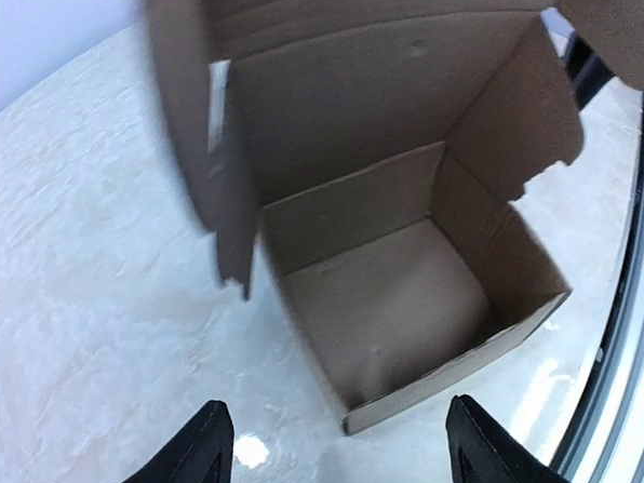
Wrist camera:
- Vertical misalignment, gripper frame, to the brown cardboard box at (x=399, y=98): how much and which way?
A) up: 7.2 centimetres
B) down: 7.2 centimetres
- A) up: 7.2 centimetres
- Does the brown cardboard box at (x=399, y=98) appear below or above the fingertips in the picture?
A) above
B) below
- A) above
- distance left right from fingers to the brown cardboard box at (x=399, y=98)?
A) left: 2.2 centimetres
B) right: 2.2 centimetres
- B) right: 2.2 centimetres
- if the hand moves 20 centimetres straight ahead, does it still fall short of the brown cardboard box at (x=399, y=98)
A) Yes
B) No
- B) No
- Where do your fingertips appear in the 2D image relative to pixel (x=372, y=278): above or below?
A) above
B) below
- B) below
